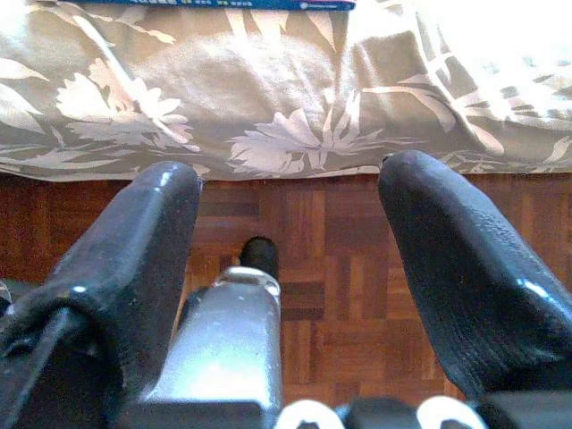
**Question:** Identify the one closer to the camera: the satiny beige sheet near <269, 98> or the point at <471, 335>.
**Answer:** The point at <471, 335>.

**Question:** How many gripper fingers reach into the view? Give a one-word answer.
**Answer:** Two

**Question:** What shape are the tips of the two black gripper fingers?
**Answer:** The tips of the gripper fingers are rounded.

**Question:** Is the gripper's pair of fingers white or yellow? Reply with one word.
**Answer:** Black.

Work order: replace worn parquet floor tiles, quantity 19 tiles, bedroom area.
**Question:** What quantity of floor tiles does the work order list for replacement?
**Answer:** 19 tiles

